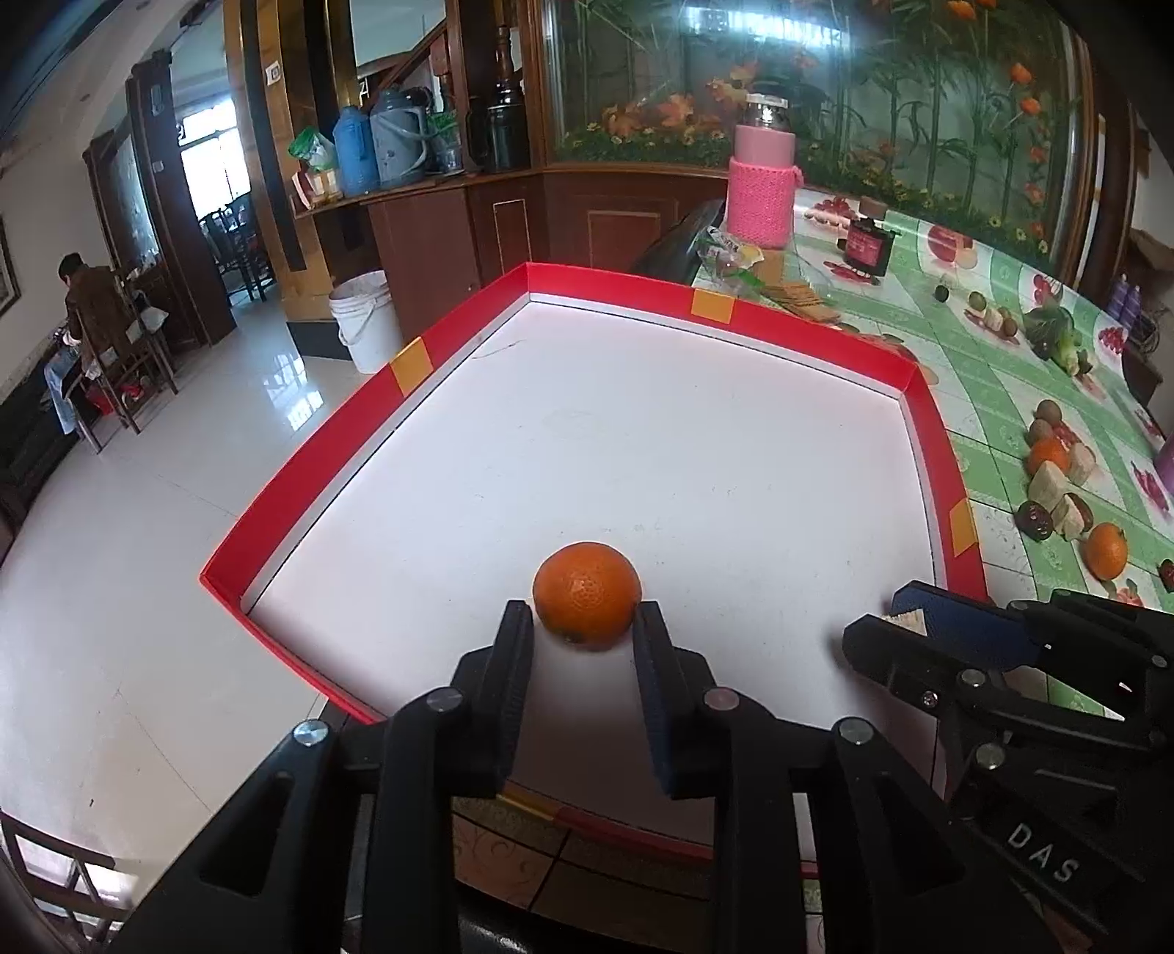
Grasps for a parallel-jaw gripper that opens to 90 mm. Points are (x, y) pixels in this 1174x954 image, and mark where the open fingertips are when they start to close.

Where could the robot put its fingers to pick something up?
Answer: [[599, 881], [641, 787]]

